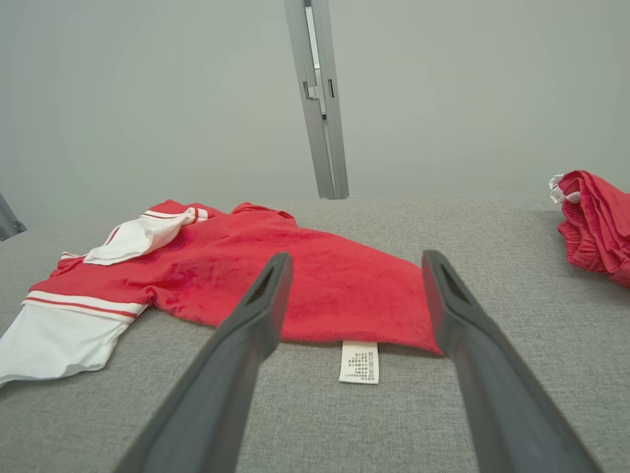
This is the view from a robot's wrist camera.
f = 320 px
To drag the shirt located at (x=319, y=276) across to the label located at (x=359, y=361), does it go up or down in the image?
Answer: down
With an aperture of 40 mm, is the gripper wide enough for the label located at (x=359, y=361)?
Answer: yes
